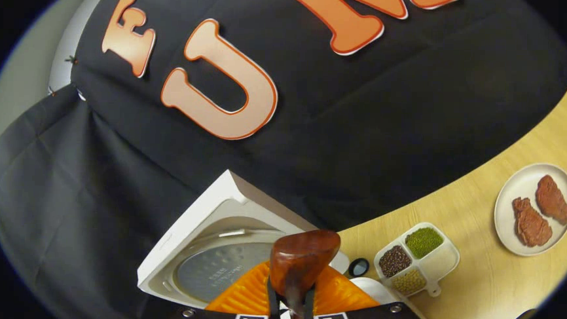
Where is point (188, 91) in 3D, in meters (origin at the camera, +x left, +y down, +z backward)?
(0.261, -0.214, -0.509)

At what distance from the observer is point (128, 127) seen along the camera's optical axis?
26.85 inches

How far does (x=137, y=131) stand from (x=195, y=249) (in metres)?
0.749

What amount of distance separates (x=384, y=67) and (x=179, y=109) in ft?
1.841

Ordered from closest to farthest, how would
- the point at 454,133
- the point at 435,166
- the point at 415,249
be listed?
the point at 415,249
the point at 454,133
the point at 435,166

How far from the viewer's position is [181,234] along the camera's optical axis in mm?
161

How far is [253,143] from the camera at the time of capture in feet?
1.883

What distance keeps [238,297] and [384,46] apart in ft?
1.498

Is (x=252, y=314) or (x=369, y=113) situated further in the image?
(x=369, y=113)

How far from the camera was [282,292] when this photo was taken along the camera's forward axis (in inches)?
3.53

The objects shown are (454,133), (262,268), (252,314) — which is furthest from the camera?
(454,133)

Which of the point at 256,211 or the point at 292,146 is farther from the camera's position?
the point at 292,146

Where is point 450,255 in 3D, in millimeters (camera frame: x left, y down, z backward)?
(-307, 200, -254)

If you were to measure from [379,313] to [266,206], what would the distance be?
4.86 inches

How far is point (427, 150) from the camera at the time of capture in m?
0.444

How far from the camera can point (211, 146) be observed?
627 millimetres

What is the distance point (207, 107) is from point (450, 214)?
0.669 metres

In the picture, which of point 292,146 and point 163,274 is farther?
point 292,146

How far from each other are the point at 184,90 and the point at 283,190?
46.8 centimetres

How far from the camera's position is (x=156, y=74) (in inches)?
19.53

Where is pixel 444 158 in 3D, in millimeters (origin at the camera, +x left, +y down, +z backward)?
(-434, -7, -443)

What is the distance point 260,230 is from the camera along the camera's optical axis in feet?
0.573

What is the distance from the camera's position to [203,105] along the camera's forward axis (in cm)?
52.9
